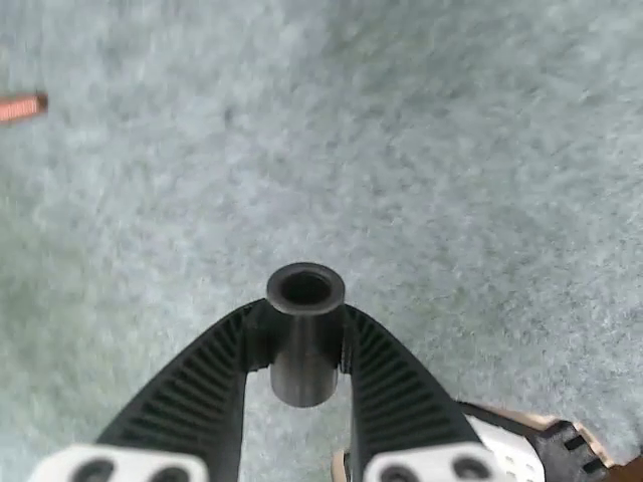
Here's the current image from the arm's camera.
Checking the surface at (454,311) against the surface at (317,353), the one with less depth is the surface at (317,353).
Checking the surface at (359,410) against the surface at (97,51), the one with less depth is the surface at (359,410).
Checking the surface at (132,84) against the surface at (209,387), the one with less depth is the surface at (209,387).
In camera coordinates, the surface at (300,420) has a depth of 26 centimetres.
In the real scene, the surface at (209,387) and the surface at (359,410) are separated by 3 centimetres, point to point.
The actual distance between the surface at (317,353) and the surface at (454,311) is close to 14 centimetres.
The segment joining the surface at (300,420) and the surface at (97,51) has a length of 22 centimetres.
